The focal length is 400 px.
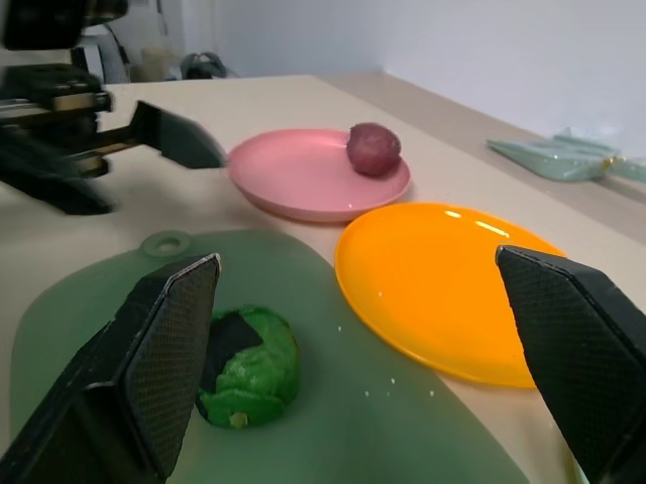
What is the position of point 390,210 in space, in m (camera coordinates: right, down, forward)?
(0.067, -0.029, 0.371)

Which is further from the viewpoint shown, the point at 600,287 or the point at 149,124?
the point at 149,124

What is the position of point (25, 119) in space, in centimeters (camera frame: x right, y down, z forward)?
(-14.0, -5.9, 18.8)

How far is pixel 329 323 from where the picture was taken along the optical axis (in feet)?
0.87

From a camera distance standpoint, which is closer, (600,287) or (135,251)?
(600,287)

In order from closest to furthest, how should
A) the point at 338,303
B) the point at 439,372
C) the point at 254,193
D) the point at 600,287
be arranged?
the point at 600,287 → the point at 439,372 → the point at 338,303 → the point at 254,193

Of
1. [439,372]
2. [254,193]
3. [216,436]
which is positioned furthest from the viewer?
[254,193]

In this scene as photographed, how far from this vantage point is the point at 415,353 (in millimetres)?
238

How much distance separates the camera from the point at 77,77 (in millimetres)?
213

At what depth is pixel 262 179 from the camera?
0.43 metres

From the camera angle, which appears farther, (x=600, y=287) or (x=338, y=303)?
(x=338, y=303)

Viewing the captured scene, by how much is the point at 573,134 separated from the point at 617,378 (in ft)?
2.15

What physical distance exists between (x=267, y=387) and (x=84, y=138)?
17.3cm

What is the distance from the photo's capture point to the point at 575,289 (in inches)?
2.77

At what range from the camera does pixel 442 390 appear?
232 millimetres

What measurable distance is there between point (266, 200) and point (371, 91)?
50.8 centimetres

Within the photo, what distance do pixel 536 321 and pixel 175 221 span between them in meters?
0.32

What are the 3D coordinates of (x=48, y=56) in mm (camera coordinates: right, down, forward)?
(-138, -95, 202)

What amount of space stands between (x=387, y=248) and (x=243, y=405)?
0.20 m

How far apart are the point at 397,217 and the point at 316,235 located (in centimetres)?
7.8

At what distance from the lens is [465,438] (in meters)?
0.21

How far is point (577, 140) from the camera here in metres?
0.57

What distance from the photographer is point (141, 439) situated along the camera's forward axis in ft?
0.20
